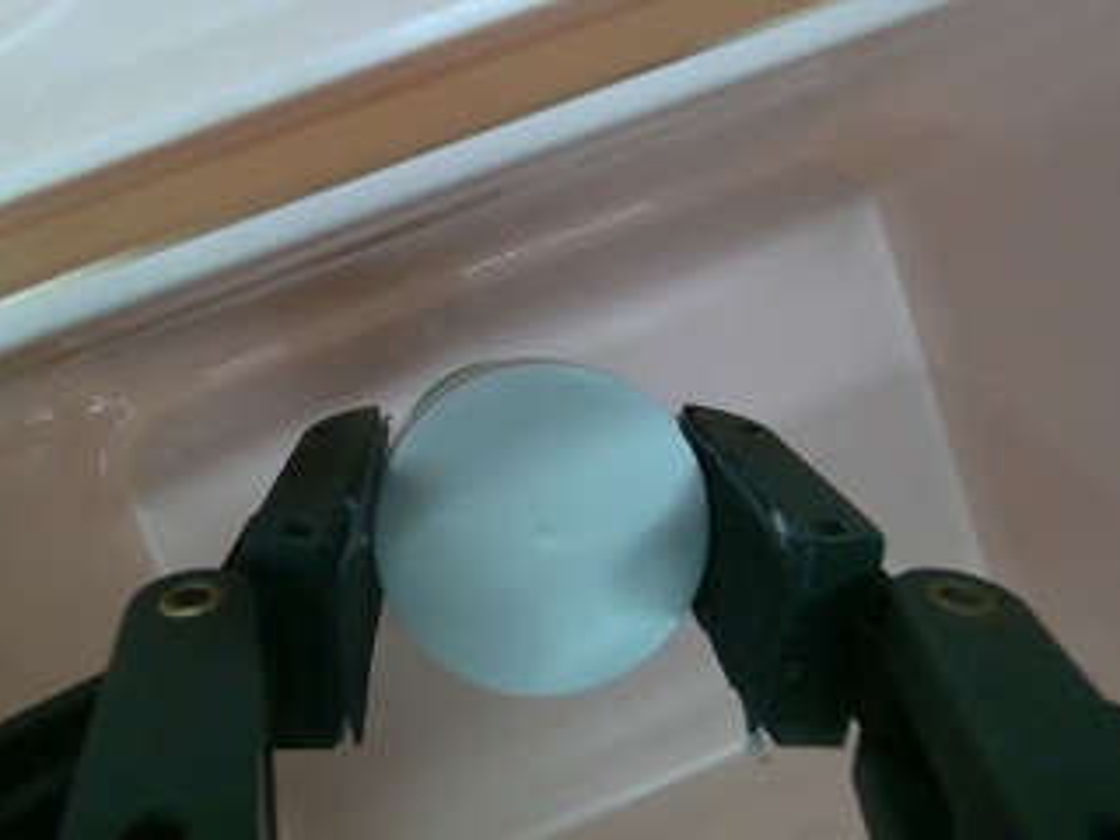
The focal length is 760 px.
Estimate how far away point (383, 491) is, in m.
0.087
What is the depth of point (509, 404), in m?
0.084
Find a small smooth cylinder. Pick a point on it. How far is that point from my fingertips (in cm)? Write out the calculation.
Where the fingertips would meet: pixel (523, 470), depth ≈ 11.4 cm
Small smooth cylinder: pixel (540, 523), depth ≈ 8.2 cm
Forward = object depth − fingertip depth = 8.2 − 11.4 = -3.2 cm
Right of the fingertips ≈ -0.1 cm
Down from the fingertips ≈ 0.4 cm
Total distance = √(forward² + right² + down²) = √((-3.2)² + (-0.1)² + 0.4²) = 3.2 cm
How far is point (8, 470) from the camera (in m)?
0.179
